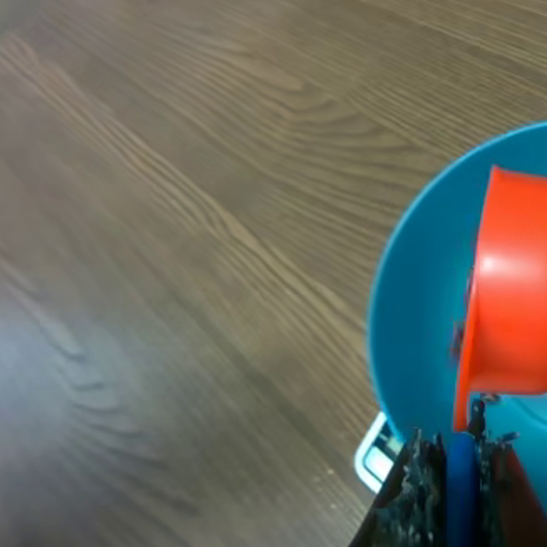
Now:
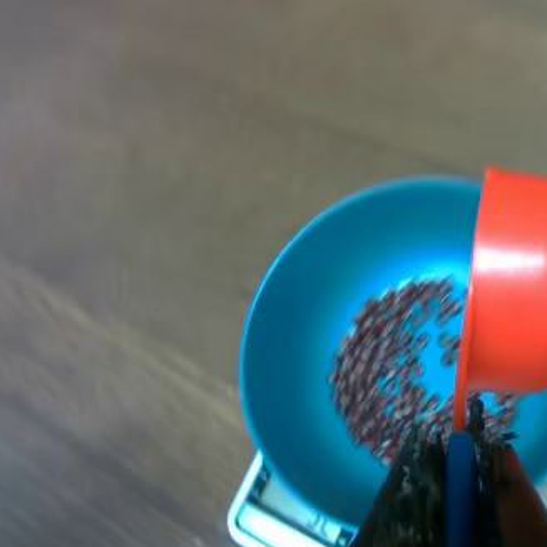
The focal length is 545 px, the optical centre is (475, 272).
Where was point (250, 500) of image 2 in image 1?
[377, 443]
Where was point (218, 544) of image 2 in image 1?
[346, 477]
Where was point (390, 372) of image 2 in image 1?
hidden
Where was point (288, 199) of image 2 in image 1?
[443, 139]
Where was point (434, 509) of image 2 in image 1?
on the gripper
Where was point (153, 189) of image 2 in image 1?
[319, 124]
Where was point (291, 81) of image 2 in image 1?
[457, 11]
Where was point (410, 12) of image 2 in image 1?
out of view
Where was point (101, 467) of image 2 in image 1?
[257, 384]
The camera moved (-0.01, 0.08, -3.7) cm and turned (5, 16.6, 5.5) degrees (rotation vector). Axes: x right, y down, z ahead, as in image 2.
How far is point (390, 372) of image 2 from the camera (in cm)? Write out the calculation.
Same point in image 1: hidden, so can't triangulate
Depth by eye ~ 30.4 cm
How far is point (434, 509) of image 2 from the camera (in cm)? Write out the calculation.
Same point in image 1: it moves with the camera, so can't triangulate
Depth by eye ~ 6.9 cm
